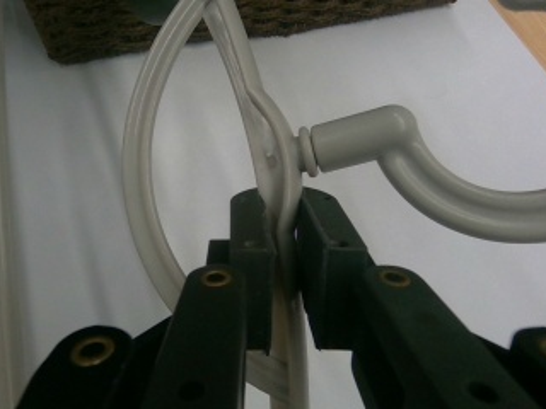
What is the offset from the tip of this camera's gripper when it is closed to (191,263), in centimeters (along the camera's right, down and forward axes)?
(-5.1, 3.1, 11.7)

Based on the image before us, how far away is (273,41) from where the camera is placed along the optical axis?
0.313 metres

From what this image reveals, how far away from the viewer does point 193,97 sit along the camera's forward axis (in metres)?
0.276

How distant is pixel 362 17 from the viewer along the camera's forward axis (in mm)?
339

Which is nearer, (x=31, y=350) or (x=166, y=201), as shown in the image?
(x=31, y=350)

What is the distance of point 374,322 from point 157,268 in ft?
0.168

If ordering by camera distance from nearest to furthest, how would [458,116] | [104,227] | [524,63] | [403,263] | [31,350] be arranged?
[31,350] < [104,227] < [403,263] < [458,116] < [524,63]

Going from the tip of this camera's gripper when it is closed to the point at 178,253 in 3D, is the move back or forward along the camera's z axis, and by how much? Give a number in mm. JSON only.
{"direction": "forward", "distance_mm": 118}

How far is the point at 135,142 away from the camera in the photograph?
3.59 inches

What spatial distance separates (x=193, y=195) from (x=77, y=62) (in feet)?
0.450

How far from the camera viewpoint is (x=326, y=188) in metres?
0.269

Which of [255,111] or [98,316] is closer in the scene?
[255,111]

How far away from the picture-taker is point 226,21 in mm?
95

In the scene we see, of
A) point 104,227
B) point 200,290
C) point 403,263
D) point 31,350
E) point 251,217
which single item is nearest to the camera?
point 200,290

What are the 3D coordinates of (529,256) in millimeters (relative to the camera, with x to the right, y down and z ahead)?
(185, 38, 281)

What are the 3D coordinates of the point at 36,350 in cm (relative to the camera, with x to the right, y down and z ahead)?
(-13.1, 8.1, 19.4)

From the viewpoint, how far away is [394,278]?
2.81 inches

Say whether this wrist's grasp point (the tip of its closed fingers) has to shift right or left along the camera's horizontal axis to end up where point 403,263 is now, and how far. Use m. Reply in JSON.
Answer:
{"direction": "right", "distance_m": 0.088}

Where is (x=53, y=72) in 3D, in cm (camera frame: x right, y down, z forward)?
(-16.1, -9.7, 26.0)

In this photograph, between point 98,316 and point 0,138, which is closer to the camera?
point 98,316

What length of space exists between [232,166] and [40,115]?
0.139m

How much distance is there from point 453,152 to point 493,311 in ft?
0.400

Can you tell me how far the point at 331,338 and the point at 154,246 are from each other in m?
0.046

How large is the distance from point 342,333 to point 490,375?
0.030 m

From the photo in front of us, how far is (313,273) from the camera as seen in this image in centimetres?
7.9

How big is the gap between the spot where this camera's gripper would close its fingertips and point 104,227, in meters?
0.156

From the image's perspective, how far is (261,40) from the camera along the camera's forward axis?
0.311m
